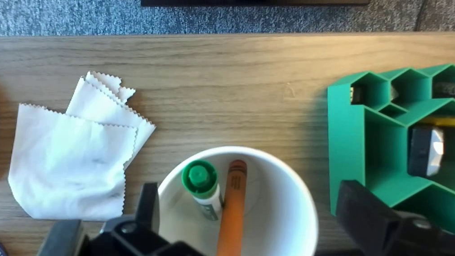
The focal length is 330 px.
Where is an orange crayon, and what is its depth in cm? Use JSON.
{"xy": [229, 245], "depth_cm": 18.7}
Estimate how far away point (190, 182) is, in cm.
16.6
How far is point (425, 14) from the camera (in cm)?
93.2
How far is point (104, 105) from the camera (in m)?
0.276
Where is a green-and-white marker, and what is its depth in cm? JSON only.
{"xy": [199, 172], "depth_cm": 16.2}
